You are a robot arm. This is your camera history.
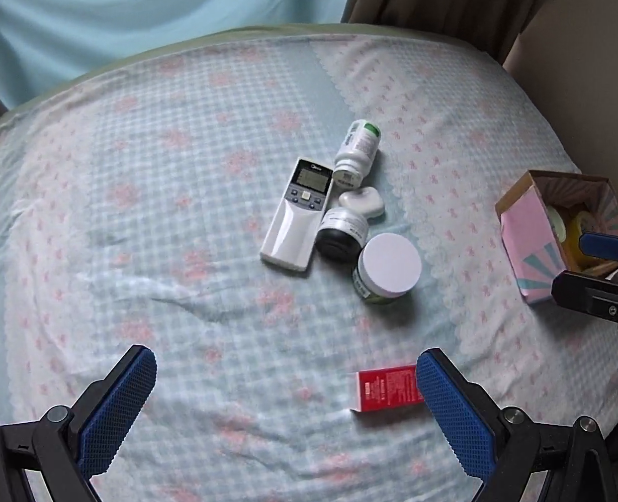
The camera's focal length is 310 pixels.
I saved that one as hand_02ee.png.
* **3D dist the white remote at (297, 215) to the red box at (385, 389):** 8.8 inches
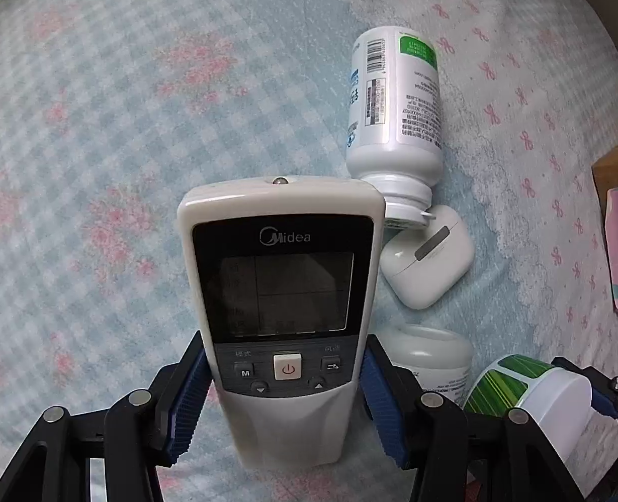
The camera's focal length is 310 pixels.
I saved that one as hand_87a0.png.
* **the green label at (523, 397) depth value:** 4.7 inches
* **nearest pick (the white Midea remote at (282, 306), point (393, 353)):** The white Midea remote at (282, 306)
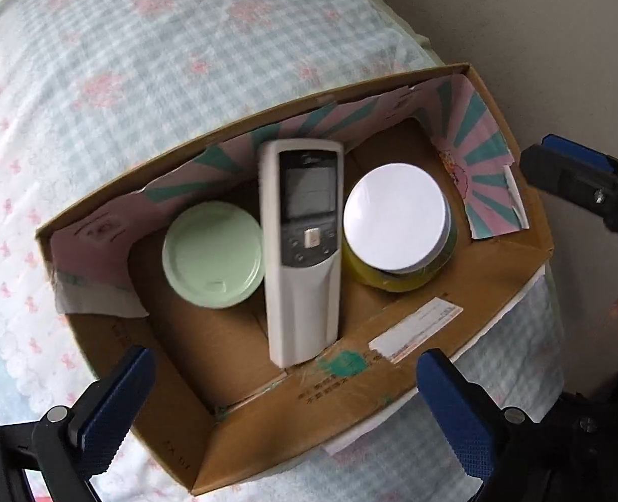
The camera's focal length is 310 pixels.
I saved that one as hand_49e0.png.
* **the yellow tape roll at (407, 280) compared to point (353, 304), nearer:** The yellow tape roll at (407, 280)
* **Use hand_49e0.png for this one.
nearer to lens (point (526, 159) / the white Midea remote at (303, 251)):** Point (526, 159)
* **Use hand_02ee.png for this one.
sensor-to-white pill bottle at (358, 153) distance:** 15.2 inches
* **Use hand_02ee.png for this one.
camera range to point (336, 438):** 11.3 inches
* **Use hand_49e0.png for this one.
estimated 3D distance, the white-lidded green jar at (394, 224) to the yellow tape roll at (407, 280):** 2.2 inches
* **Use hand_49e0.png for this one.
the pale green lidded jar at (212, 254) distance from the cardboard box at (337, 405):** 4.8 inches
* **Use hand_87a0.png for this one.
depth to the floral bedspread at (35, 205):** 5.3 inches
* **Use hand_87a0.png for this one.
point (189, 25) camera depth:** 6.0 inches
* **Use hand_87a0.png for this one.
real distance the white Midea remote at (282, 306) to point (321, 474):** 5.9 inches
